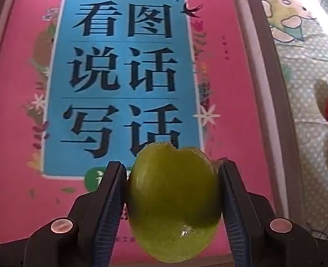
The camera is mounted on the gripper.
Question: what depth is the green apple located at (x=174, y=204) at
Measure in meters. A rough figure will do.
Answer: 0.10 m.

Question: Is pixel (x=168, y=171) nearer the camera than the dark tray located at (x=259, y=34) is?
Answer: Yep.

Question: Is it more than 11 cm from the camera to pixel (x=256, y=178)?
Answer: Yep.

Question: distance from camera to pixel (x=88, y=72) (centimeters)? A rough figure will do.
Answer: 21 cm.

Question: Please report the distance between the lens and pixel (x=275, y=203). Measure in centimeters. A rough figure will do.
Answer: 20 cm.

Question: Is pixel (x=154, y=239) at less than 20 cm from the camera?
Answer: Yep.

